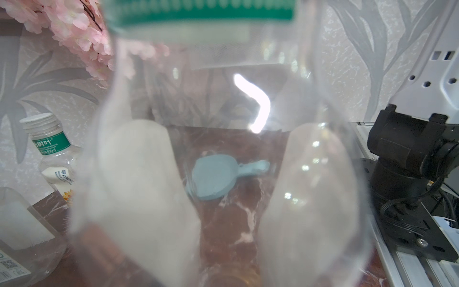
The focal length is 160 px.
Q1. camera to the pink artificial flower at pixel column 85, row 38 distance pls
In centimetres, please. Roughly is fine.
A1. 29

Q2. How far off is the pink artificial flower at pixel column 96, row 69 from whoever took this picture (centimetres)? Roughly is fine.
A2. 36

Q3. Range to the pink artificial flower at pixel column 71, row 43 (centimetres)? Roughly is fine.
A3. 30

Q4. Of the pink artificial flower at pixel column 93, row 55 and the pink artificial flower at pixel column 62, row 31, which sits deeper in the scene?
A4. pink artificial flower at pixel column 93, row 55

